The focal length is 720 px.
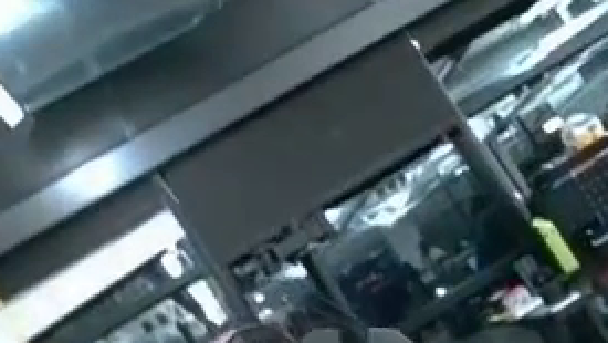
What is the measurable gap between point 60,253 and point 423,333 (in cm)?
186.9

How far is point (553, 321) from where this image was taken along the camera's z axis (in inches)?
92.69

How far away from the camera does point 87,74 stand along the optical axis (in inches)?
150.29

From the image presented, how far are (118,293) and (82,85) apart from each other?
3.610 feet

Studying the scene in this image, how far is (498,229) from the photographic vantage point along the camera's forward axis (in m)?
3.70

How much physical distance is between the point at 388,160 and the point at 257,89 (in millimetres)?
761

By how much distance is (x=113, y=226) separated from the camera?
3.58 meters

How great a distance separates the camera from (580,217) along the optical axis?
2.31 metres

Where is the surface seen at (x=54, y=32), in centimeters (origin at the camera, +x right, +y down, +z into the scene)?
(-118.8, -65.7, 343.7)

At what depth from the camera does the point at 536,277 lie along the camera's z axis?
2652mm

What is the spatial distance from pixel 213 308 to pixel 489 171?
1586 millimetres

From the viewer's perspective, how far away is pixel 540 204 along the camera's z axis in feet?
7.72

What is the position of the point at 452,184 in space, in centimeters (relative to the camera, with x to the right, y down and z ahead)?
(77.1, 7.5, 375.7)

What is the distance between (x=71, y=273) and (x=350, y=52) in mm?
1817

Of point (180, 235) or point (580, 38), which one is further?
point (580, 38)

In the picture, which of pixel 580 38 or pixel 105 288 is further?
pixel 580 38

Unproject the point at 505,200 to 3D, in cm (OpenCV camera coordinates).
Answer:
(103.6, 15.3, 371.2)

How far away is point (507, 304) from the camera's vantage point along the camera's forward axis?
2664mm

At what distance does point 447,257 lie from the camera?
3677mm

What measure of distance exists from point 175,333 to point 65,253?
68.4 cm
